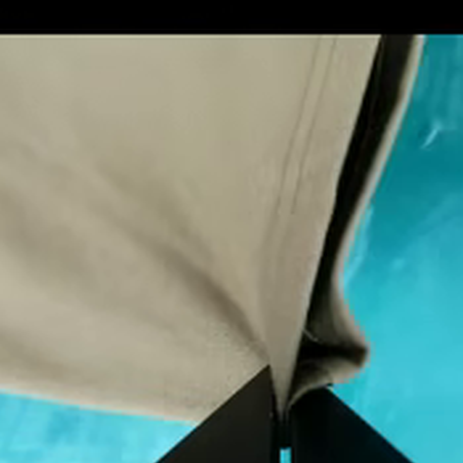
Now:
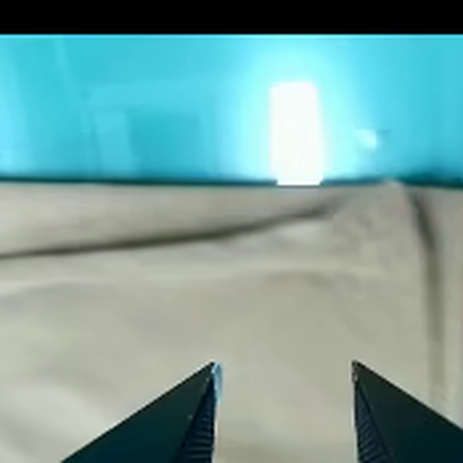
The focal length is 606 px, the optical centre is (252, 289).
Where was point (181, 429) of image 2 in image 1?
on the gripper
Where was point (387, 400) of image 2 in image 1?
on the gripper
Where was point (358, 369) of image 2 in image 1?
on the gripper
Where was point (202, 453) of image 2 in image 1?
on the gripper
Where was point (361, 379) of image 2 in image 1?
on the gripper
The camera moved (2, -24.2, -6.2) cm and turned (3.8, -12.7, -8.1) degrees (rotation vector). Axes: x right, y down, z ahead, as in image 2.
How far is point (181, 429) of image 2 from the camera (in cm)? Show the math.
Match in image 1: it moves with the camera, so can't triangulate
Estimated depth ≈ 12.8 cm
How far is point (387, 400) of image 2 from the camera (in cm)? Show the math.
Match in image 1: it moves with the camera, so can't triangulate
Estimated depth ≈ 13.7 cm
